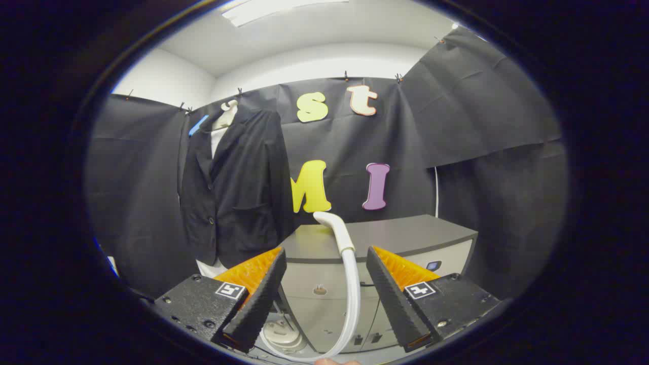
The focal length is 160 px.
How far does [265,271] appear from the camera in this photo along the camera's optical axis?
91 mm

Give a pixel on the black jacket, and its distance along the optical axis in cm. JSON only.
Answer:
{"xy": [238, 192], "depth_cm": 41.7}

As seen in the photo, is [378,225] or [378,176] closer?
[378,225]

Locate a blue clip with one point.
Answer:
(197,124)

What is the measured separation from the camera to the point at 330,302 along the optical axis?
11.76 inches

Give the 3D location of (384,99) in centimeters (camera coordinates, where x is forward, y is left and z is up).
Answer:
(88.3, -35.8, 63.6)

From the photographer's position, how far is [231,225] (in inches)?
15.88

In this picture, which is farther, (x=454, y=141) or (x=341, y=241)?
(x=454, y=141)

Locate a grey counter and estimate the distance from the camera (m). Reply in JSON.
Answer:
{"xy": [405, 235], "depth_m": 0.390}

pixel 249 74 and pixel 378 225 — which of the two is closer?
pixel 378 225

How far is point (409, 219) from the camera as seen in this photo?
54.5 cm

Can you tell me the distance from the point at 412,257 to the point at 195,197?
65.3 cm

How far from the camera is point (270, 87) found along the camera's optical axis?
3.152 ft

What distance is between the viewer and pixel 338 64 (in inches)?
36.60

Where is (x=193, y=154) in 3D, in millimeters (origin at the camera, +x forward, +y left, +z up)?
(404, 464, 117)

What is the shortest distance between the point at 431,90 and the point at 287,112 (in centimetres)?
87.9

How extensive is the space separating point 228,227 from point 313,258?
0.933 feet

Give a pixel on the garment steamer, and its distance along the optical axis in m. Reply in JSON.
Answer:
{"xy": [348, 261], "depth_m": 0.266}

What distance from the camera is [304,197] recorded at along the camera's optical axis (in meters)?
0.877

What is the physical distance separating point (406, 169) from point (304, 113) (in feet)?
2.375

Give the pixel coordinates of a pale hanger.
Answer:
(226, 114)

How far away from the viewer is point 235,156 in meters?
0.428
